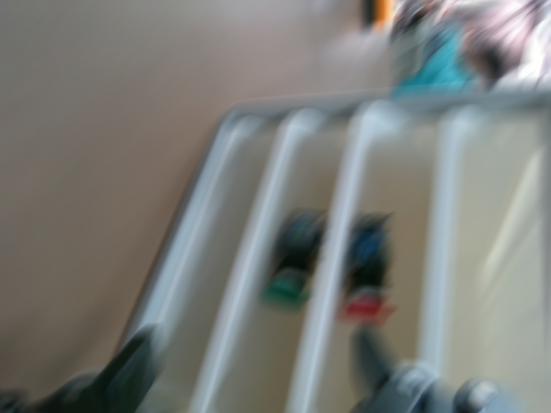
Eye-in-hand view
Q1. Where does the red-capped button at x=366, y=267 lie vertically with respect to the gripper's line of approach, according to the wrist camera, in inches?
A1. up 0.4

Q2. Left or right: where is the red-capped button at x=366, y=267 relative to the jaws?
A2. right

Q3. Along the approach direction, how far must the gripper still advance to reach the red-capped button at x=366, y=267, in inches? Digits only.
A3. 3.7

